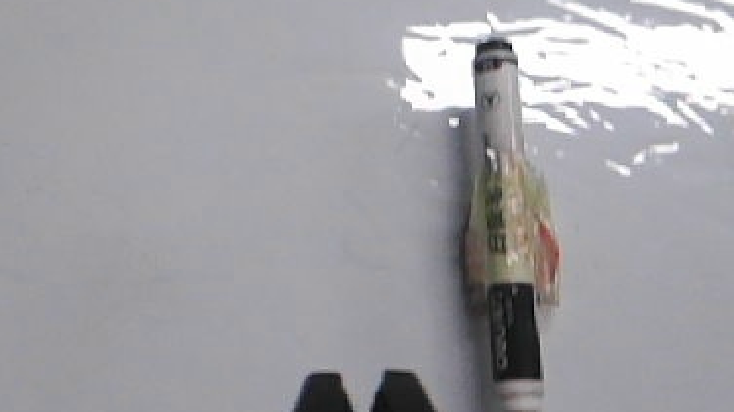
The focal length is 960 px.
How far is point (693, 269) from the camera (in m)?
0.318
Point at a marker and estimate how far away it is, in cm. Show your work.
Pixel: (513, 246)
Endpoints: (470, 264), (558, 264)
Apparent size = 558 - 470 = 88 px
Actual size: about 2.8 cm
Depth = focal length * actual size / apparent size = 960 * 2.8 / 88 = 30.5 cm
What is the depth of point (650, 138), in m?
0.335
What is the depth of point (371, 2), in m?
0.354
